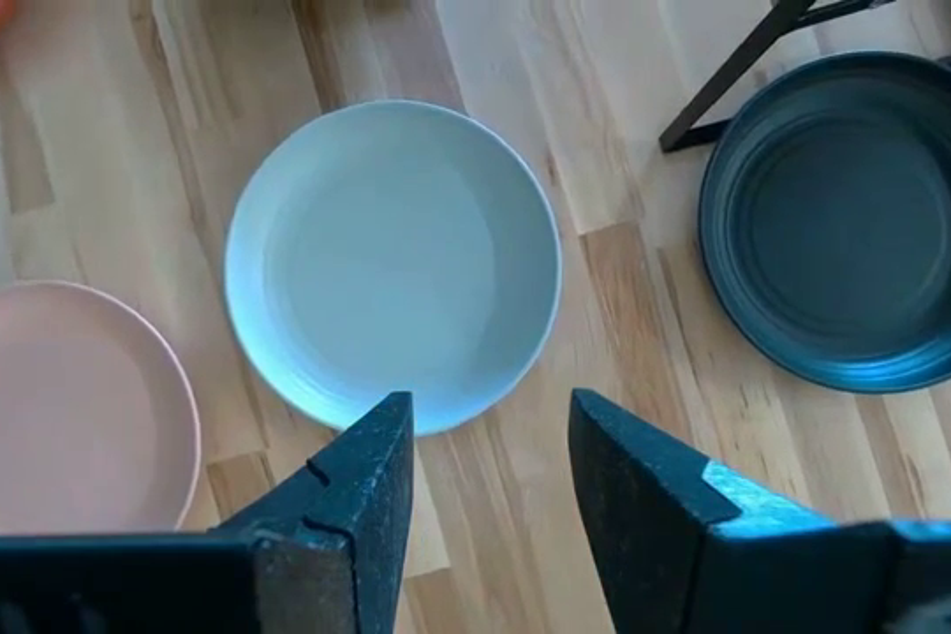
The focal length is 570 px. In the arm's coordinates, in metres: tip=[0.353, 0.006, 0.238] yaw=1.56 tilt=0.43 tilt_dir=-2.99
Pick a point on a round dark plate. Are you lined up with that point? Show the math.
Round dark plate: pixel (847, 210)
Going straight down, the gripper lands at: (487, 375)
Gap right in the picture ≈ 0.220 m
Gap up in the picture ≈ 0.101 m
Picture right, in the arm's axes = (cos(yaw), sin(yaw)) = (cos(1.56), sin(1.56)) = (0.011, 1.000)
Picture up, in the arm's axes = (-sin(yaw), cos(yaw)) = (-1.000, 0.011)
Move = gap right * picture right + gap up * picture up = 0.220 * (0.011, 1.000) + 0.101 * (-1.000, 0.011) = (-0.099, 0.221) m
Goal = tip + move = (0.353, 0.006) + (-0.099, 0.221) = (0.254, 0.227) m
Length of the move = sqrt((-0.099)^2 + 0.221^2) = 0.242 m
Lined up (within 0.02 m)? 0.242 >= 0.02, so no
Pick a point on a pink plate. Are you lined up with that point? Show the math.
Pink plate: pixel (37, 428)
Going straight down, the gripper lands at: (487, 375)
Gap right in the picture ≈ -0.287 m
Gap up in the picture ≈ -0.038 m
Picture right, in the arm's axes = (cos(yaw), sin(yaw)) = (cos(1.56), sin(1.56)) = (0.011, 1.000)
Picture up, in the arm's axes = (-sin(yaw), cos(yaw)) = (-1.000, 0.011)
Move = gap right * picture right + gap up * picture up = -0.287 * (0.011, 1.000) + (-0.038) * (-1.000, 0.011) = (0.035, -0.287) m
Goal = tip + move = (0.353, 0.006) + (0.035, -0.287) = (0.388, -0.281) m
Length of the move = sqrt(0.035^2 + (-0.287)^2) = 0.289 m
Lined up (within 0.02 m)? 0.289 >= 0.02, so no
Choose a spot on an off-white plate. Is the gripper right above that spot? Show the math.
Off-white plate: pixel (393, 256)
Going straight down, the gripper lands at: (487, 375)
Gap right in the picture ≈ -0.059 m
Gap up in the picture ≈ 0.073 m
Picture right, in the arm's axes = (cos(yaw), sin(yaw)) = (cos(1.56), sin(1.56)) = (0.011, 1.000)
Picture up, in the arm's axes = (-sin(yaw), cos(yaw)) = (-1.000, 0.011)
Move = gap right * picture right + gap up * picture up = -0.059 * (0.011, 1.000) + 0.073 * (-1.000, 0.011) = (-0.074, -0.058) m
Goal = tip + move = (0.353, 0.006) + (-0.074, -0.058) = (0.279, -0.052) m
Length of the move = sqrt((-0.074)^2 + (-0.058)^2) = 0.094 m
Lined up (within 0.02 m)? 0.094 >= 0.02, so no
